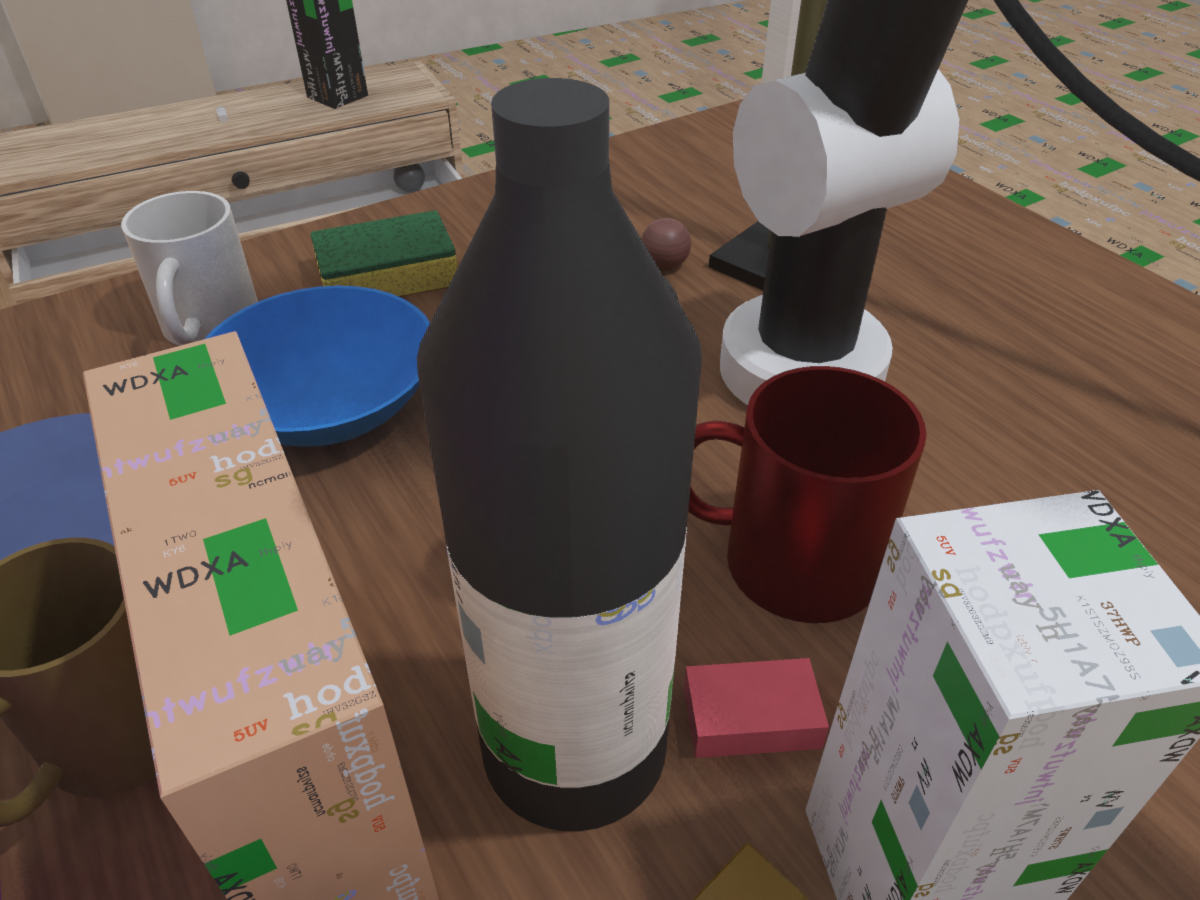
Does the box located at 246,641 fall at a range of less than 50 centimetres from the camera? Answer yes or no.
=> Yes.
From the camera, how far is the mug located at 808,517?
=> 45.0 centimetres.
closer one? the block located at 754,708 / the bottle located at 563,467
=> The bottle.
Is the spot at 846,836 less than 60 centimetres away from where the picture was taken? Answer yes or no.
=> Yes.
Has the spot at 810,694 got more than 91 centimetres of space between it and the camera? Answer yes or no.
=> No.
